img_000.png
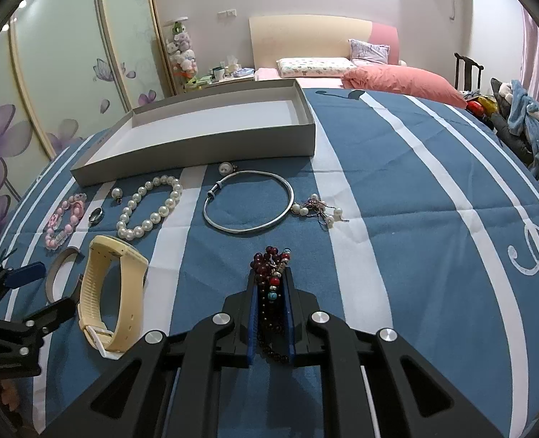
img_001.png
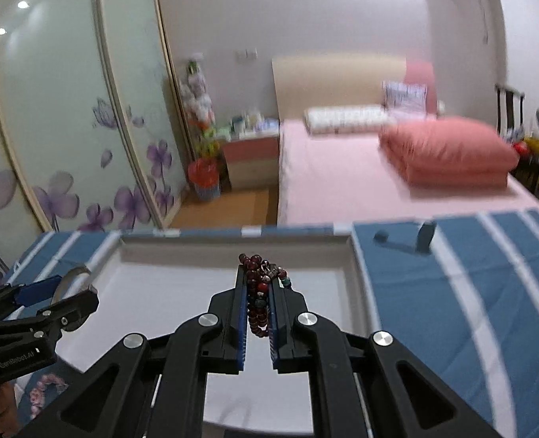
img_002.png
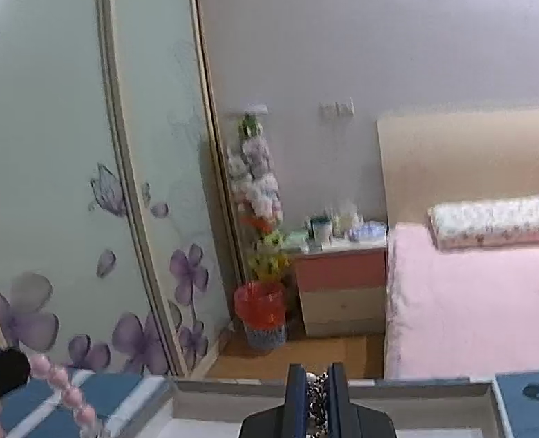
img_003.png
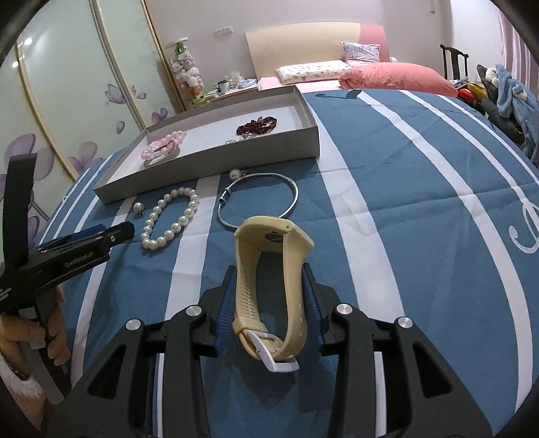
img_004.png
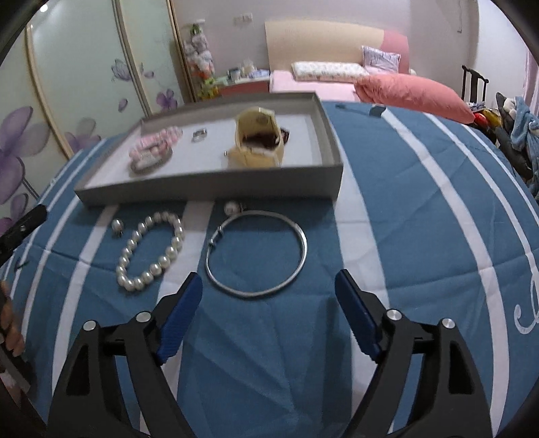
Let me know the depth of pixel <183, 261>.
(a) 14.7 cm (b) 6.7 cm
a
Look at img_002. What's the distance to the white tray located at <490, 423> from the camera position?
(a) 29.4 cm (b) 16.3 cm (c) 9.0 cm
a
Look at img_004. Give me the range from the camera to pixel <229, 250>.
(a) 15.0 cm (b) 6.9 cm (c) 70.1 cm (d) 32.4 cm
a
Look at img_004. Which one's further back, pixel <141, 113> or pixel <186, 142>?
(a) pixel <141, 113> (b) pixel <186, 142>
a
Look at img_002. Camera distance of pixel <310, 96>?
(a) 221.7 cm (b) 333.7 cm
a
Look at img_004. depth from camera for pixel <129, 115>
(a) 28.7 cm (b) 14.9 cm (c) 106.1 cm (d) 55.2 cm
c
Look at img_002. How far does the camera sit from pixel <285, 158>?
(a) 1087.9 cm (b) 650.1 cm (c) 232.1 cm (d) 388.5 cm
c
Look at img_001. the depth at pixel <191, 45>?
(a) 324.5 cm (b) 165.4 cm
b
